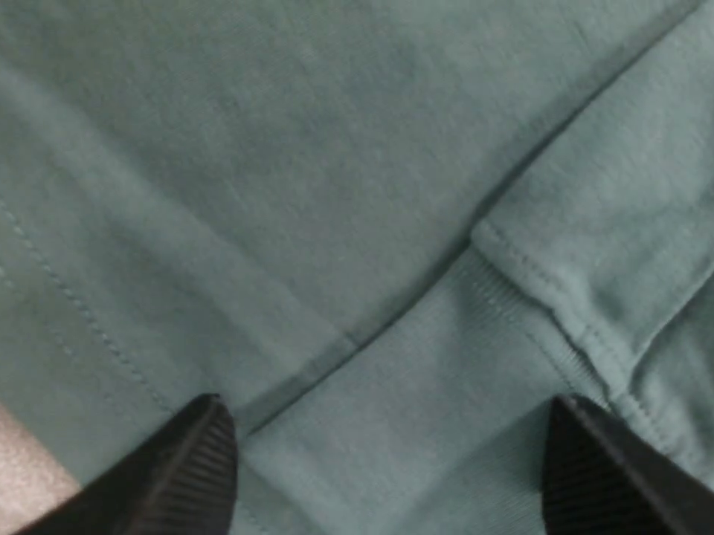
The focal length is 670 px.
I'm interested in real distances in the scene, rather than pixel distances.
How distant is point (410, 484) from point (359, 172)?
6.1 cm

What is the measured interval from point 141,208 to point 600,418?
0.257 feet

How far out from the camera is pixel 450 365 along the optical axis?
0.118 m

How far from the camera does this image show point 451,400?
0.398ft

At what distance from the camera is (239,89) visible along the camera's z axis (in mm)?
102

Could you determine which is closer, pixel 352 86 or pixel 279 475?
pixel 352 86

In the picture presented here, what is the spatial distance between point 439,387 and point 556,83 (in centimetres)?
5.5

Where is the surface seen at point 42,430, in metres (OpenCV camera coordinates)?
(-0.055, 0.028, 0.119)

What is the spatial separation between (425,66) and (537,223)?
32 mm

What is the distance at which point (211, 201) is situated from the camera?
0.350ft

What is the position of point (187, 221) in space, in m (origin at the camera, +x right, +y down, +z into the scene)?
(-0.027, -0.007, 0.108)

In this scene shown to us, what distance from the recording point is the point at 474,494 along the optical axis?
0.419 ft

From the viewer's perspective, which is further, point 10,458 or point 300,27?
point 10,458

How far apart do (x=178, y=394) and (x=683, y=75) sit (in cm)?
9.8

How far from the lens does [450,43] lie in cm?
10.1

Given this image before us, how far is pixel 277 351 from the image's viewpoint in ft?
0.381

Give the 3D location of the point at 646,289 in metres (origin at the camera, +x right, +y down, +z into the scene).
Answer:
(0.050, 0.004, 0.116)

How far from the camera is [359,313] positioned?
0.115m

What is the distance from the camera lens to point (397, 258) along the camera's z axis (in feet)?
0.366
